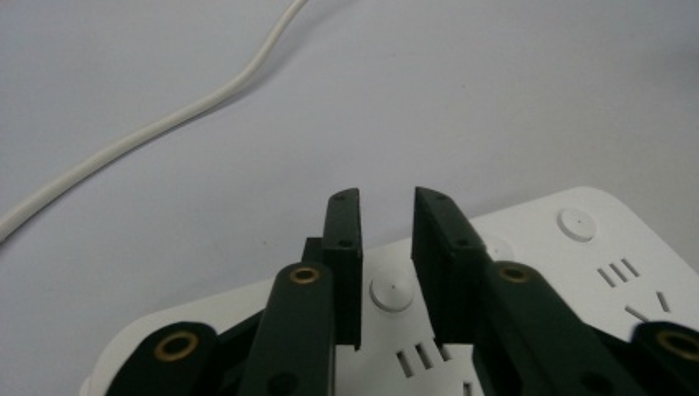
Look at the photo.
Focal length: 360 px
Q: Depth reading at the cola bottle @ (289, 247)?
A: No cola bottle in view
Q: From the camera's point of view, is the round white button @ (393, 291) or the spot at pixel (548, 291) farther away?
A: The round white button @ (393, 291)
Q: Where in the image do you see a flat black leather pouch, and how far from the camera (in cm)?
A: No flat black leather pouch in view
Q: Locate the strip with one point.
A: (577, 264)
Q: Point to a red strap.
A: Can't see any red strap
